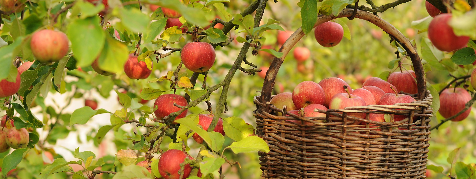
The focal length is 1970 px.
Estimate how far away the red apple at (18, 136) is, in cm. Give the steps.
Endpoints: (5, 138), (29, 138)
True size: about 4.4 cm
Apparent size = 29 - 5 = 24 px
Distance from the camera = focal length * true size / apparent size = 1970 * 4.4 / 24 = 361.2 cm
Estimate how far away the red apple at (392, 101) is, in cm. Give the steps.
Endpoints: (384, 94), (406, 117)
True size: about 5.9 cm
Apparent size = sqrt((406 - 384)^2 + (117 - 94)^2) = 32 px
Distance from the camera = focal length * true size / apparent size = 1970 * 5.9 / 32 = 363.2 cm
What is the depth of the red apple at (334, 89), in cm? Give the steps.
Endpoints: (324, 105), (351, 88)
True size: about 5.9 cm
Apparent size = sqrt((351 - 324)^2 + (105 - 88)^2) = 32 px
Distance from the camera = focal length * true size / apparent size = 1970 * 5.9 / 32 = 363.2 cm
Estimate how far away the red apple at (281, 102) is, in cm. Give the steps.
Endpoints: (270, 103), (293, 103)
True size: about 4.3 cm
Apparent size = 293 - 270 = 23 px
Distance from the camera = focal length * true size / apparent size = 1970 * 4.3 / 23 = 368.3 cm
